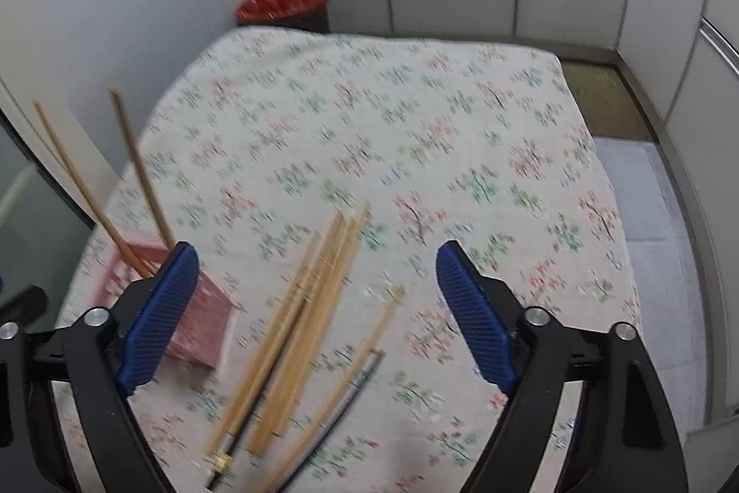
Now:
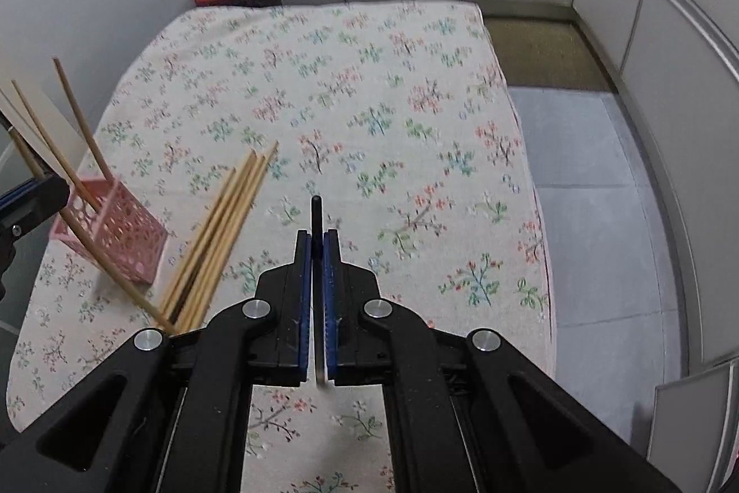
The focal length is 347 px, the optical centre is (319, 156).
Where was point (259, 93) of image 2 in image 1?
[337, 138]
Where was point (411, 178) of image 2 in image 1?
[523, 254]
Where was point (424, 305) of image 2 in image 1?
hidden
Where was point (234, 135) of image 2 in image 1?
[312, 188]
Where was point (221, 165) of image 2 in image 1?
[299, 226]
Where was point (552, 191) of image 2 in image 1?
hidden
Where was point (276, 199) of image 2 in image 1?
[374, 274]
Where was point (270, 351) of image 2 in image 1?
on the gripper
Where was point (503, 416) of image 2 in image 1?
on the gripper
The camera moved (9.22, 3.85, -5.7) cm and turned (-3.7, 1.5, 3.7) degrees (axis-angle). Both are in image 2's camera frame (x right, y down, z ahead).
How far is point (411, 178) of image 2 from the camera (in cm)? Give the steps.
Match in image 1: (523, 254)
Lens distortion: too large to triangulate
Depth ≈ 33.3 cm
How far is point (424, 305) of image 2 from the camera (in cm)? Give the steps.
Match in image 1: hidden, so can't triangulate
Depth ≈ 25.0 cm
